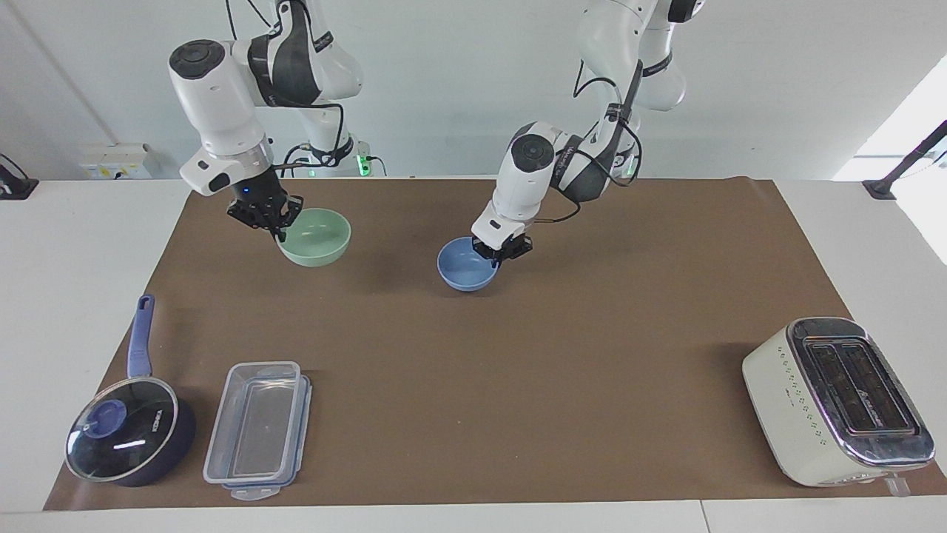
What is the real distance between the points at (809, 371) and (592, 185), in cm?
47.3
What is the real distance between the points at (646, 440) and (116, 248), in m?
1.258
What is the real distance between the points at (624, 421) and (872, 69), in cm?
182.9
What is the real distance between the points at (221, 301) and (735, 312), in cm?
114.8
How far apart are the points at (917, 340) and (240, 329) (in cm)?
147.1
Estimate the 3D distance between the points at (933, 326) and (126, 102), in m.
2.536
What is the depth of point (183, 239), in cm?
110.5
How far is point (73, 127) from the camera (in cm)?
176.3
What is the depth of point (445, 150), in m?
1.956
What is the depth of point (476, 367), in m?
0.929
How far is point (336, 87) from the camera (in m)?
1.086
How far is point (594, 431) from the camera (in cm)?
86.1
